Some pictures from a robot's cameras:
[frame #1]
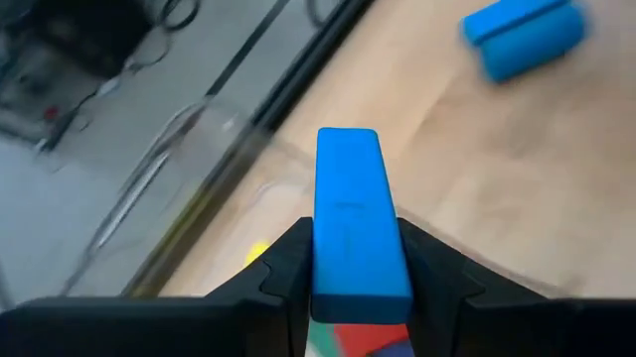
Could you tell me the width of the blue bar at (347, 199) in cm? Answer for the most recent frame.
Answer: ~2.4 cm
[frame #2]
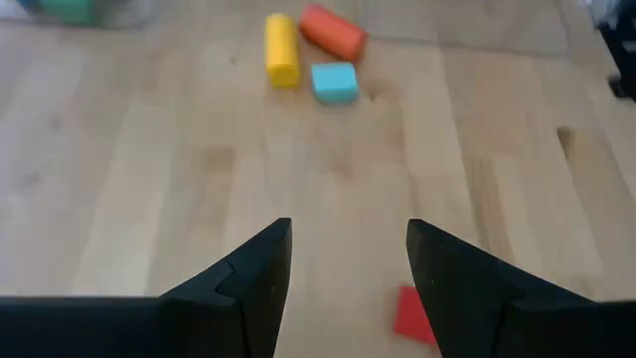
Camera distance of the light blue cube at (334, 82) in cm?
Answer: ~27.2 cm
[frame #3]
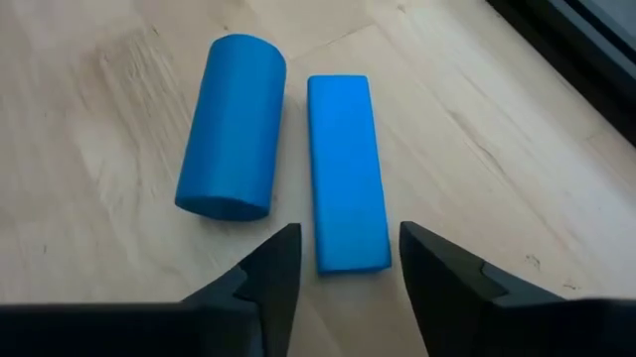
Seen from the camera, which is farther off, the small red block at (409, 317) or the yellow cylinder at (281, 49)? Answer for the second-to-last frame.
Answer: The yellow cylinder
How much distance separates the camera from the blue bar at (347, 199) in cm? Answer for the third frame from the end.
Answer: ~10.1 cm
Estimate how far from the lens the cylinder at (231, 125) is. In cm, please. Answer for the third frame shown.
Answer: ~10.2 cm
